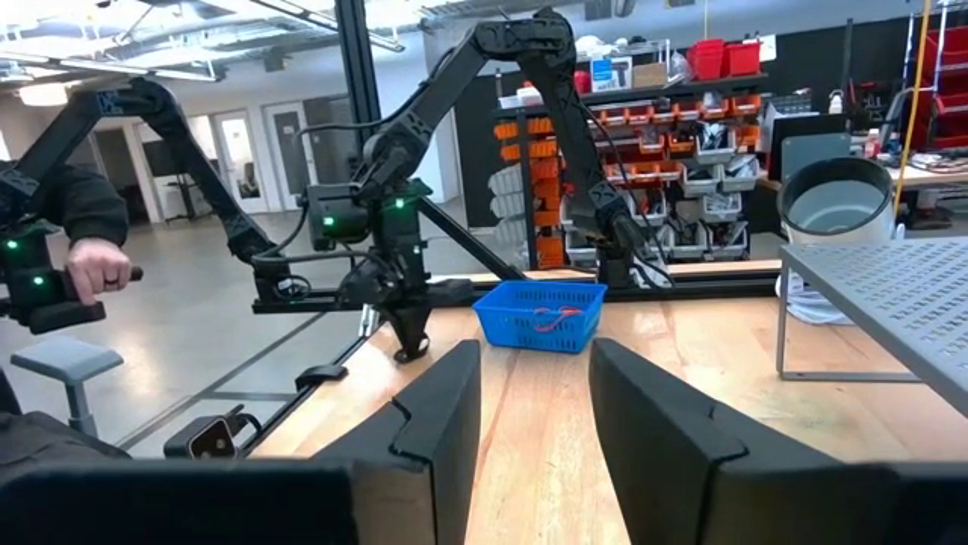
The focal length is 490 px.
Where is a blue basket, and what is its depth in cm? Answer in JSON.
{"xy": [525, 323], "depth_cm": 60.6}
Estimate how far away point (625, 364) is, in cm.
8.9
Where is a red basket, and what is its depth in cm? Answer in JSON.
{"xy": [704, 55], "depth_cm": 205.7}
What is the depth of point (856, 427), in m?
0.406
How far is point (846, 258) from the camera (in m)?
0.411
